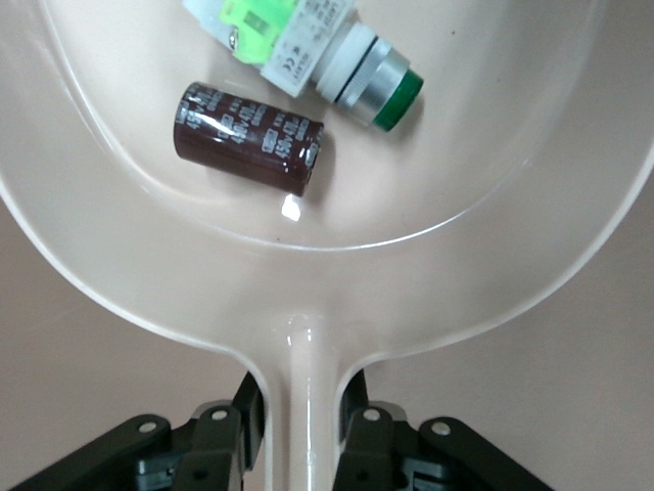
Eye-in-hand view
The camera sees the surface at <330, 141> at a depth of 18.8 cm.
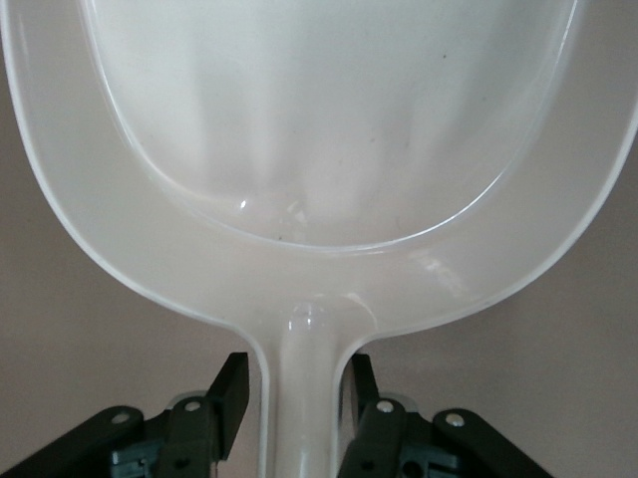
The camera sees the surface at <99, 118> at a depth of 15.6 cm.
